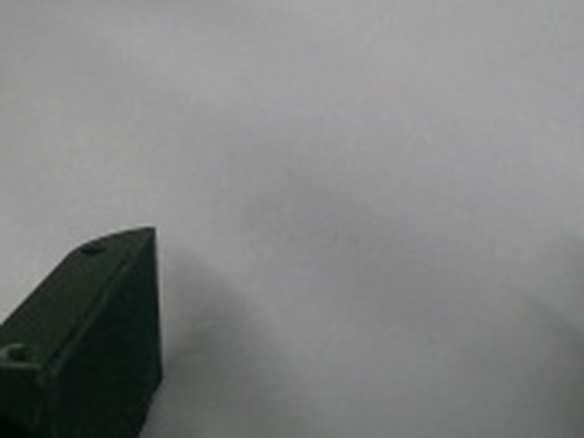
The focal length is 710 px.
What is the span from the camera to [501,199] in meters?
0.119

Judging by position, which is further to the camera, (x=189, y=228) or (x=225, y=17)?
(x=225, y=17)

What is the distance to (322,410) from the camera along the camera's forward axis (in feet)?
0.332

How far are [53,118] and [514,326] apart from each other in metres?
0.088

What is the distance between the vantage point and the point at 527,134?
126 millimetres

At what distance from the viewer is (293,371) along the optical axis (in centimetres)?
10.5

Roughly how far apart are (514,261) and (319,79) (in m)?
0.050

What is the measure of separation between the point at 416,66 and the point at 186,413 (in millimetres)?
77

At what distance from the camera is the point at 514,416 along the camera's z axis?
100 millimetres

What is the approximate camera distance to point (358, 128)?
0.419 ft

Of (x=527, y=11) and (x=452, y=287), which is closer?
(x=452, y=287)

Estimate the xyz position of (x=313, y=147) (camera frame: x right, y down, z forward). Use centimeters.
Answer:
(0.4, -1.3, 12.6)

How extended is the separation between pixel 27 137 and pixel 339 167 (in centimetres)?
5.6

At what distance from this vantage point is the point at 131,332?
0.079 m

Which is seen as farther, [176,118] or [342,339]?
[176,118]

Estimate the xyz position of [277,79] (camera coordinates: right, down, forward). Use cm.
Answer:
(-0.3, -2.6, 13.4)

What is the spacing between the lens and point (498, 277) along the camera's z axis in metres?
0.112

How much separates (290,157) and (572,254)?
0.050 meters

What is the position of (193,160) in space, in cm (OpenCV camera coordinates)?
(-1.7, -1.0, 12.5)

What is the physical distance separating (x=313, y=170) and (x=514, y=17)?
0.055 m

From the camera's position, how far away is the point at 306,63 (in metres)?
0.136
